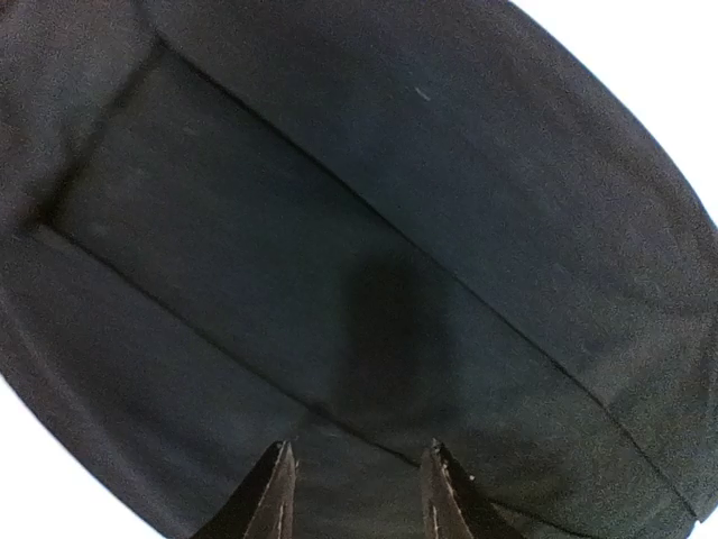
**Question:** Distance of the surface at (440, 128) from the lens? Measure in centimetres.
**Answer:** 13.7

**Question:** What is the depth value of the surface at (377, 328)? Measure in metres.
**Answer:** 0.138

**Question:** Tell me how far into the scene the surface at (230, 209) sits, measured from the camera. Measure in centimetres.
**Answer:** 13.8

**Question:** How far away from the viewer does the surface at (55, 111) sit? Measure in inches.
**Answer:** 5.4

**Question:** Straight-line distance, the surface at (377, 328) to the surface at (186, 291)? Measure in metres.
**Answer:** 0.075

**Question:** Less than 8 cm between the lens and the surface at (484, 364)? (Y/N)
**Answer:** N

